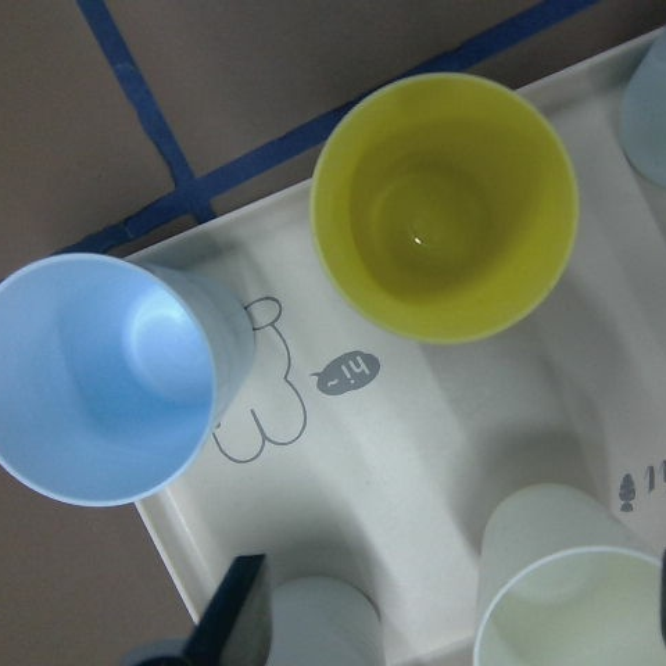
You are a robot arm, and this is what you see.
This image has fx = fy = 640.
How far left or right of the fingertips is the IKEA cup at column 104, row 361? Reply in plain English.

From here, 125 mm left.

Estimate how much forward motion is left before the fingertips draw even with the IKEA cup at column 104, row 361. Reply in plain English.

Approx. 79 mm.

Vertically, in the tool's frame, how far is it from the tool tip's line to the IKEA cup at column 104, row 361? Reply in plain English.

Looks like 40 mm up.

